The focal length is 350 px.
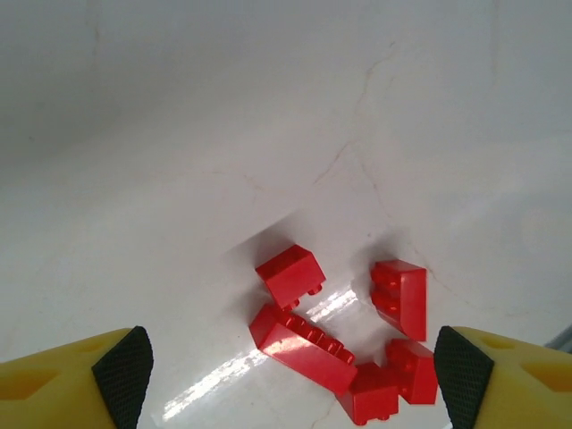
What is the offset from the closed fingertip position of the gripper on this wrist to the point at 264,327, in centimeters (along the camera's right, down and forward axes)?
(-1.4, 3.0, 10.8)

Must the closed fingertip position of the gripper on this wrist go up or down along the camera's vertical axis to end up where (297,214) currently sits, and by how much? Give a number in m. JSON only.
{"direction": "up", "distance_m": 0.034}

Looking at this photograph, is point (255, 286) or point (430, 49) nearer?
point (255, 286)

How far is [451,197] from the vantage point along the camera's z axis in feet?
0.838

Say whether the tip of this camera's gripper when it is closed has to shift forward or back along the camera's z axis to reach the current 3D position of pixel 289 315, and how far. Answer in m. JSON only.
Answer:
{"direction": "forward", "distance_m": 0.112}

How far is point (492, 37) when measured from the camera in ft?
0.835

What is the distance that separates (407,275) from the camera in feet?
0.707

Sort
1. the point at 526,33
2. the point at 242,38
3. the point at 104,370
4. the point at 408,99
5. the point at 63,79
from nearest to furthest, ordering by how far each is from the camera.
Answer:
the point at 104,370
the point at 63,79
the point at 242,38
the point at 408,99
the point at 526,33

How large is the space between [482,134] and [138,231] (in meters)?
0.247

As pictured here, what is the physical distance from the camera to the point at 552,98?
0.896ft

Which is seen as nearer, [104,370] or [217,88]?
[104,370]

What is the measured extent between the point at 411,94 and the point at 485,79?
6.4 centimetres

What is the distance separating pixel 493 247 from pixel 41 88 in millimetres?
316

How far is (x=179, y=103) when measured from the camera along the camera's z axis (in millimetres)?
203

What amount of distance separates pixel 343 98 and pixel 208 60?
0.087 meters

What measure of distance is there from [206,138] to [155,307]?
104mm

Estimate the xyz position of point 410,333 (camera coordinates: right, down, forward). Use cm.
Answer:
(7.8, 7.5, 21.9)

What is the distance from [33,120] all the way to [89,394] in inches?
6.83

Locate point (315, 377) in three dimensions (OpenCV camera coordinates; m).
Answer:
(0.017, 0.095, 0.204)

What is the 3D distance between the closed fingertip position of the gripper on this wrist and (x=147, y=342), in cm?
3.9

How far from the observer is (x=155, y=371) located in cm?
21.0

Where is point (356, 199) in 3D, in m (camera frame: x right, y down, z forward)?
(0.047, -0.010, 0.236)

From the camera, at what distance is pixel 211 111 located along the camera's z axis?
20.8 centimetres

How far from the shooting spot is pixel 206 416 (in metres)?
0.220

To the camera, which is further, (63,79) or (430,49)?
(430,49)

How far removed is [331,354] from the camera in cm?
20.5

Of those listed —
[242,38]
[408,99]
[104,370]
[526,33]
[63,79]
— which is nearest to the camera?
[104,370]
